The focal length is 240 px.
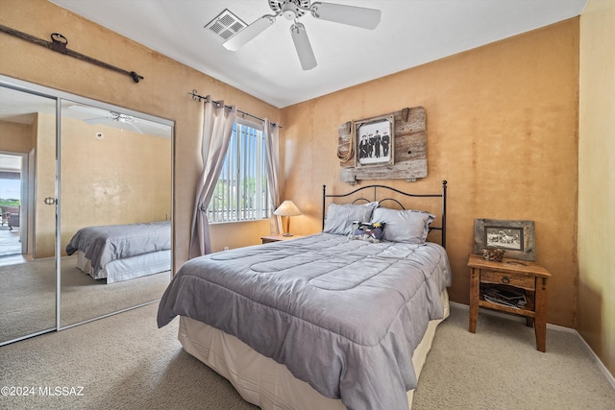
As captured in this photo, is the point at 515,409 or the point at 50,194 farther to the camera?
the point at 50,194

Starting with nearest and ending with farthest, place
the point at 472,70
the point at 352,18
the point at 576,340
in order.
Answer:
the point at 352,18 → the point at 576,340 → the point at 472,70

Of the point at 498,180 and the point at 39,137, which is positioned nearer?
the point at 39,137

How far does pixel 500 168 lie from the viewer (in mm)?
2518

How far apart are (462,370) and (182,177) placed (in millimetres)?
3381

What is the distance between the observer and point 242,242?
12.9 ft

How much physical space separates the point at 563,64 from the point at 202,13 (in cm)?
339

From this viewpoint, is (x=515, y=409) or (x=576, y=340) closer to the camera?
(x=515, y=409)

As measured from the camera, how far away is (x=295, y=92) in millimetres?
3844

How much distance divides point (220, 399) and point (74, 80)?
295 cm

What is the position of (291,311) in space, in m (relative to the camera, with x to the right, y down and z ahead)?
(-0.08, 0.53, 1.19)

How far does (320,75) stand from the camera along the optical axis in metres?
3.29

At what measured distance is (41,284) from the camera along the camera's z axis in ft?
7.09

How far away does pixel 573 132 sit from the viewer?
2.21 metres

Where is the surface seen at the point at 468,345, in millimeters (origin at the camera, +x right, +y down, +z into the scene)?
(1337, 1165, 1998)

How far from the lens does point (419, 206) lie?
3021 millimetres

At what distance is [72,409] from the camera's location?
1.36 meters

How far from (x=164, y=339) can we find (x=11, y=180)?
187 centimetres

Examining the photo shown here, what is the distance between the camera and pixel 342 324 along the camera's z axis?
3.37 feet

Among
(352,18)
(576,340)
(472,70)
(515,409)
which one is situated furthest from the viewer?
(472,70)

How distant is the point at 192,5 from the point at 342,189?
2677mm

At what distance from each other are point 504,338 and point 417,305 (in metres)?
1.36

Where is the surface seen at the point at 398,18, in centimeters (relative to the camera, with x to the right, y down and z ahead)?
(84, -173, 223)
